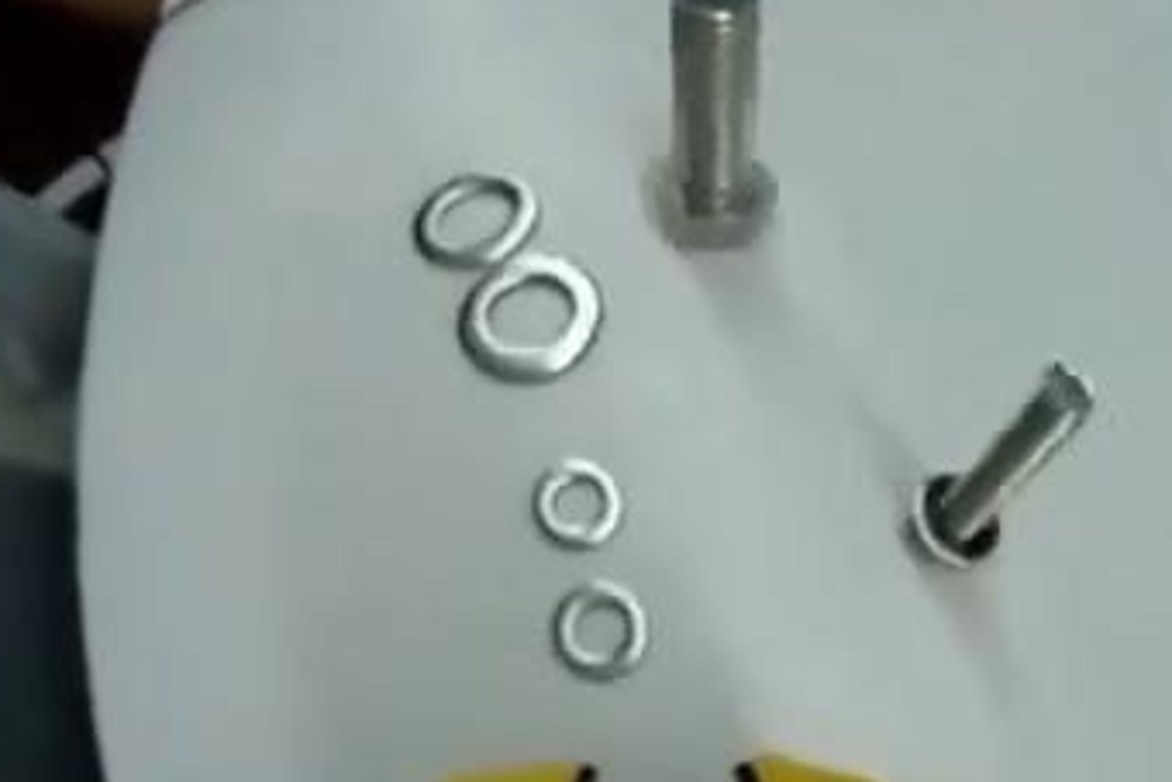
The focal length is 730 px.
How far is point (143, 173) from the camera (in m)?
0.23
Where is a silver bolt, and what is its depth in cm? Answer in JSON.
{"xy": [708, 191], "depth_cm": 17.1}
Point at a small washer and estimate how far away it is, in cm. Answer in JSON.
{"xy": [594, 663], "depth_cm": 13.9}
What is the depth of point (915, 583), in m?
0.14
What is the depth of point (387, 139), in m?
0.21
